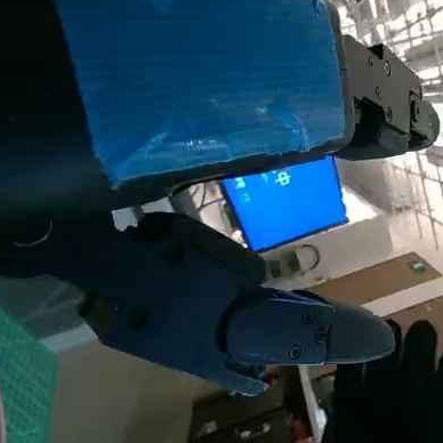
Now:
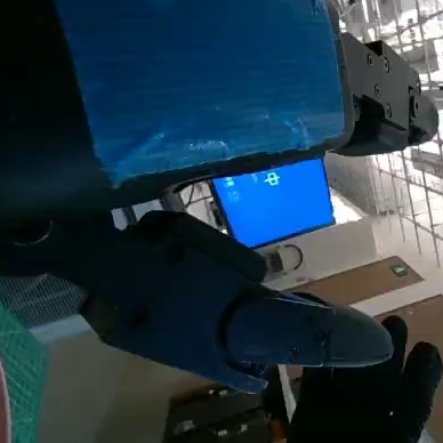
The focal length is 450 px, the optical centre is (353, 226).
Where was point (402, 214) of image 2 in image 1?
[418, 209]
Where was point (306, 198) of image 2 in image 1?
[318, 196]
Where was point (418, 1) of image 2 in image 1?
out of view
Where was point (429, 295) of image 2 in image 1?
out of view
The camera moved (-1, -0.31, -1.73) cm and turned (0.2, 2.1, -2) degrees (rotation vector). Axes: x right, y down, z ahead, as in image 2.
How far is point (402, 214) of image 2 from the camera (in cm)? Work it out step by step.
In image 1: (418, 209)
Lens distortion: small
Corrected for the turn = (418, 209) rotated by (-0.2, -2.1, 2) degrees = (402, 213)
Shift in y = 213 - 214 = -1 px, too small to triangulate
Depth ≈ 531.2 cm
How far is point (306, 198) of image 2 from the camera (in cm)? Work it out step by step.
In image 1: (318, 196)
Lens distortion: small
Corrected for the turn = (318, 196) rotated by (-0.2, -2.1, 2) degrees = (302, 196)
Shift in x = 302 - 306 = -4 px, too small to triangulate
Depth ≈ 138.8 cm
